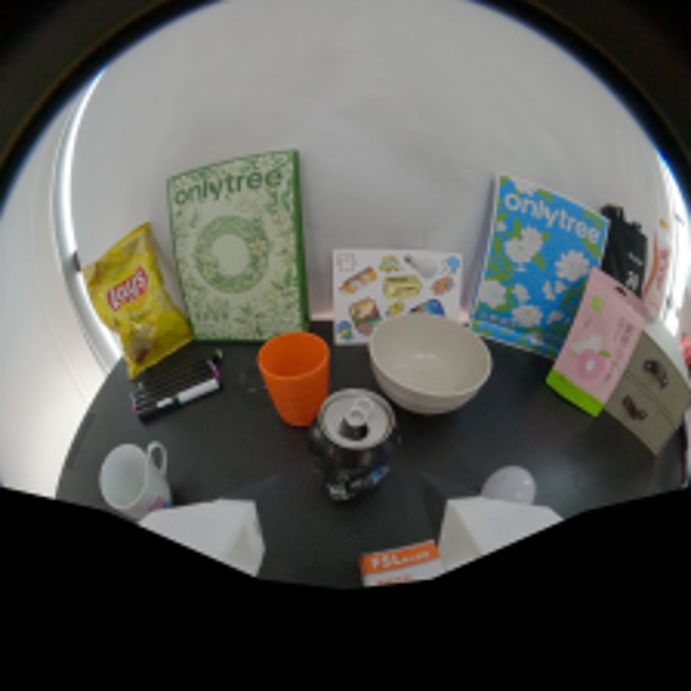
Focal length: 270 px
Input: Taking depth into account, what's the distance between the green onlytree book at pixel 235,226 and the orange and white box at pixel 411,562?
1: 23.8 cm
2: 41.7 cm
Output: 2
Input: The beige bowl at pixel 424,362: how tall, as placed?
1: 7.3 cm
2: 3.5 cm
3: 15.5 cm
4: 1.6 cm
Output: 1
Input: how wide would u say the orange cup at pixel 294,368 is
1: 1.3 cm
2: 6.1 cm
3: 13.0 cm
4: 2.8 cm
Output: 2
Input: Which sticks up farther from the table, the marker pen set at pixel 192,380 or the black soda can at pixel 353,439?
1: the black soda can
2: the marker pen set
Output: 1
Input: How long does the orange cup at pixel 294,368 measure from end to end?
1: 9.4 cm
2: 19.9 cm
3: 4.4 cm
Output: 1
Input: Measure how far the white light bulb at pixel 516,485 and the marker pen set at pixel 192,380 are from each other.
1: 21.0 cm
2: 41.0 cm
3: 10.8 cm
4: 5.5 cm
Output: 2
